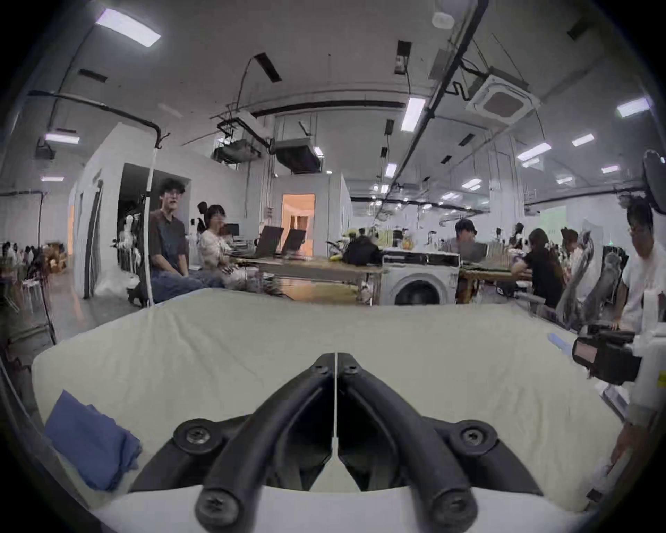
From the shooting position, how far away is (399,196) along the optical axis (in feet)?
24.036

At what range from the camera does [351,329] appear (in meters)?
0.693

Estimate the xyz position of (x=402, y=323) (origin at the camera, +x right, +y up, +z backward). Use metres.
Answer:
(0.284, -0.230, -0.754)

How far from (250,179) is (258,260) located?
18.109 feet

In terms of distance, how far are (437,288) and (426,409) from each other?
1.144 m

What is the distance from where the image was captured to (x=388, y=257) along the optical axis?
1.303m

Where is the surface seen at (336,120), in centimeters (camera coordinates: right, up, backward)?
(10.8, 474.6, -525.5)

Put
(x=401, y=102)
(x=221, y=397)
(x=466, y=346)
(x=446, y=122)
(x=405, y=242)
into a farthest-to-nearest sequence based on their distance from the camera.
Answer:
(x=446, y=122) → (x=401, y=102) → (x=405, y=242) → (x=466, y=346) → (x=221, y=397)

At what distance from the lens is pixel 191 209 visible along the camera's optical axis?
12.385ft

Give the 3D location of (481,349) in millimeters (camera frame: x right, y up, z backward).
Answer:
(489, -270, -493)

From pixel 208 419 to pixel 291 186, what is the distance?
6578 millimetres

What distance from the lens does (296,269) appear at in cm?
126.5

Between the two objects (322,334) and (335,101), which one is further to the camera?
(335,101)

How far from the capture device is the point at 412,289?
1.330 metres

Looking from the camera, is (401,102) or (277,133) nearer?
(401,102)

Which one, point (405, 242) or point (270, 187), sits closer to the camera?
point (405, 242)

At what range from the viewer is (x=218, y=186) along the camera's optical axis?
4532mm

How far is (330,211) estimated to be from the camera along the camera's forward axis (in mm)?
6095

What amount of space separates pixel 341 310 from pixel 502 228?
6426mm

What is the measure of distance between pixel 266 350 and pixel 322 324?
0.867ft

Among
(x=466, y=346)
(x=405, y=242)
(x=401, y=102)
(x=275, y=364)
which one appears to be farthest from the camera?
(x=401, y=102)

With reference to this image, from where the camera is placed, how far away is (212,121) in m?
3.832

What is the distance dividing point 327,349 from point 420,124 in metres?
4.879
